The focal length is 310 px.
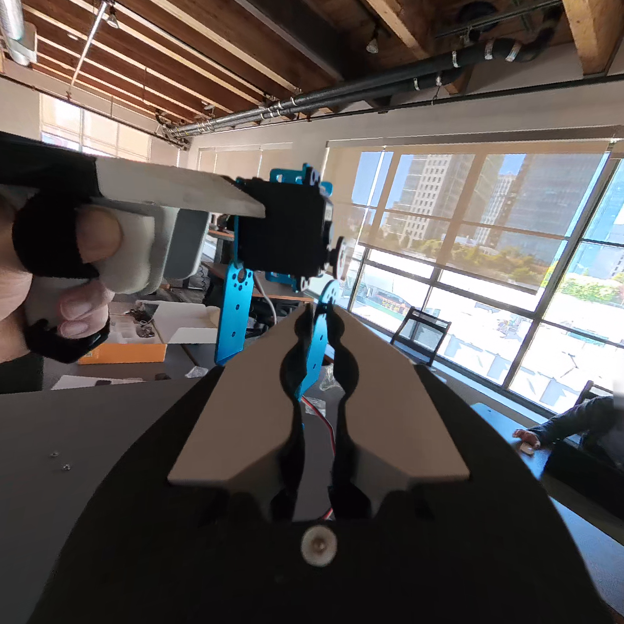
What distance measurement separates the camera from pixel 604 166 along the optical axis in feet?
8.651

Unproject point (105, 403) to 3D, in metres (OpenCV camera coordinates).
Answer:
(-0.309, 0.141, 0.468)

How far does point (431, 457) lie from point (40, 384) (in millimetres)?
1301

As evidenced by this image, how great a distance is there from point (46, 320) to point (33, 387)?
1105 millimetres

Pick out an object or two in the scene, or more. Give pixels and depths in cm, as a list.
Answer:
- grey desk (37, 441): 37.4 cm
- orange box (124, 352): 122.7 cm

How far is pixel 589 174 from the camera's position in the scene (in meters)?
2.731

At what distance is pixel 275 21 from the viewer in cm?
309.6

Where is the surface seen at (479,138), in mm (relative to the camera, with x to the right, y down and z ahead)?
(1764, -1775, 3261)

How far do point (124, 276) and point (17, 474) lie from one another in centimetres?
34.6

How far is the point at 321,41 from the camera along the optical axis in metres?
3.408

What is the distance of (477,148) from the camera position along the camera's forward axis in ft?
11.402

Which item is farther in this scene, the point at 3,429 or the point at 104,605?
the point at 3,429

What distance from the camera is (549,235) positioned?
2.951 metres

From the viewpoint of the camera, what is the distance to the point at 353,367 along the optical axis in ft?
0.308

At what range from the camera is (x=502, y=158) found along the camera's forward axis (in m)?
3.277

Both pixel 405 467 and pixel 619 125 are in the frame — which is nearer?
pixel 405 467

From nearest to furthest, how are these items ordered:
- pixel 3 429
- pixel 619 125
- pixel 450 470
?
pixel 450 470
pixel 3 429
pixel 619 125

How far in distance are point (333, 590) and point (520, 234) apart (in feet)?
12.666
